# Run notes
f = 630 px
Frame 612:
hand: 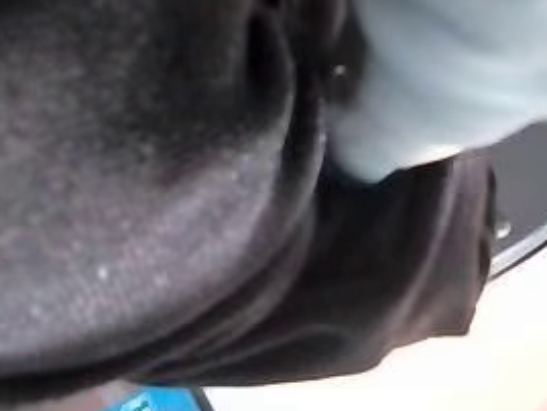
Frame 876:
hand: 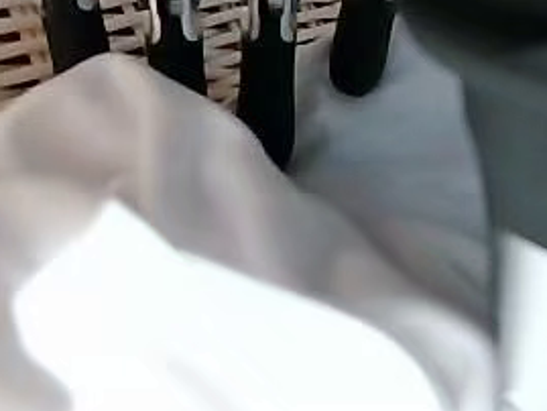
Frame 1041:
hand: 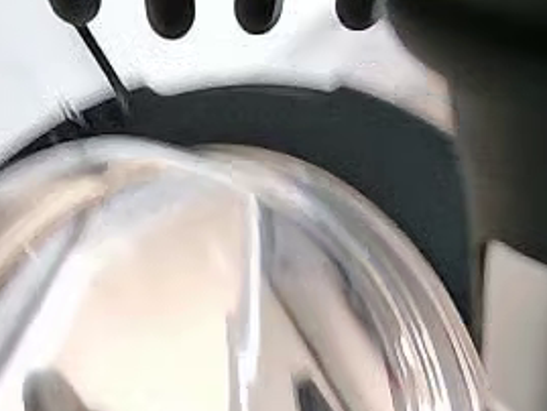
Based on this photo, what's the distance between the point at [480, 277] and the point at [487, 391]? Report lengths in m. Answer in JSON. {"result_m": 0.019}
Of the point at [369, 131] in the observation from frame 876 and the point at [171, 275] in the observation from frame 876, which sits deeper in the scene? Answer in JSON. {"result": "point at [369, 131] in the observation from frame 876"}
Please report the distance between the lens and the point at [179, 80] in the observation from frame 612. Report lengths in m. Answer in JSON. {"result_m": 0.076}
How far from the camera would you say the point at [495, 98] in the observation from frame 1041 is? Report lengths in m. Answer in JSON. {"result_m": 0.065}
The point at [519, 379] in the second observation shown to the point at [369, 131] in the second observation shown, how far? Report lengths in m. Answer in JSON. {"result_m": 0.095}
